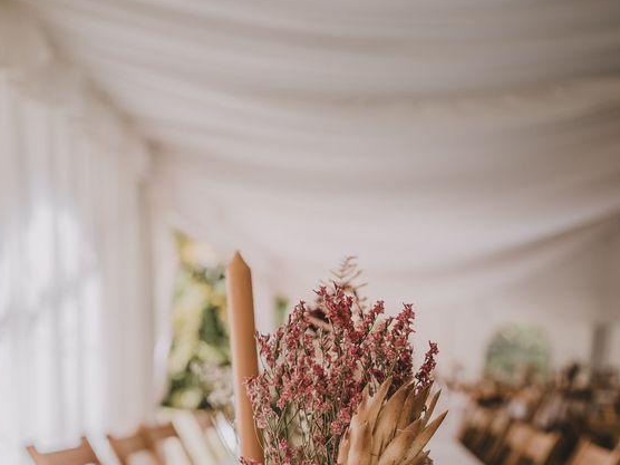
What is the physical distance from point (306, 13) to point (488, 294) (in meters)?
9.42

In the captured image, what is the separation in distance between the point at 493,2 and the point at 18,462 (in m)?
2.34

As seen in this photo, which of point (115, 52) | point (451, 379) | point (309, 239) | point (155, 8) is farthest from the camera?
point (451, 379)

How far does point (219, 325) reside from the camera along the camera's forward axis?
390 inches

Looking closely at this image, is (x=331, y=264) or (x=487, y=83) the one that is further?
(x=331, y=264)

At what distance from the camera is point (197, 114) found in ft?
11.4

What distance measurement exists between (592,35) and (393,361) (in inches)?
84.3

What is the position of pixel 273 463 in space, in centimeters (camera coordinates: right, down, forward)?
(-5, 30, 95)

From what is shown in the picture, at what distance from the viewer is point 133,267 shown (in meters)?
4.37

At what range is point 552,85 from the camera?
3220 millimetres

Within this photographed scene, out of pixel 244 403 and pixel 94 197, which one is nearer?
pixel 244 403

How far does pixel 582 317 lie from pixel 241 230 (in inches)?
303

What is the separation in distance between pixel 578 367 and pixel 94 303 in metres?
4.03

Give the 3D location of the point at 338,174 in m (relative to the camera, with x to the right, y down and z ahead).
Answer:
(0.17, -0.34, 4.29)

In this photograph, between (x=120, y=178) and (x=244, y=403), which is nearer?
(x=244, y=403)

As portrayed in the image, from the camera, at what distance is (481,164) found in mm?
4024

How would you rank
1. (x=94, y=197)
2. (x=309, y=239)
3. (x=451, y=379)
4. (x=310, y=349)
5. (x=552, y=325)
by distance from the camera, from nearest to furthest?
1. (x=310, y=349)
2. (x=94, y=197)
3. (x=309, y=239)
4. (x=451, y=379)
5. (x=552, y=325)

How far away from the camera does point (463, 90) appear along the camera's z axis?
318 cm

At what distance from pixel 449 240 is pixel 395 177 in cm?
167

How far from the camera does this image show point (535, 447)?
265 centimetres

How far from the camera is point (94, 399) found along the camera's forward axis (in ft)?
12.6

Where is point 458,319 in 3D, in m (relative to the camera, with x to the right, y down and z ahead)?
(2.37, 1.38, 11.52)

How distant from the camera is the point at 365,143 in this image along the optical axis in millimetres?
3718
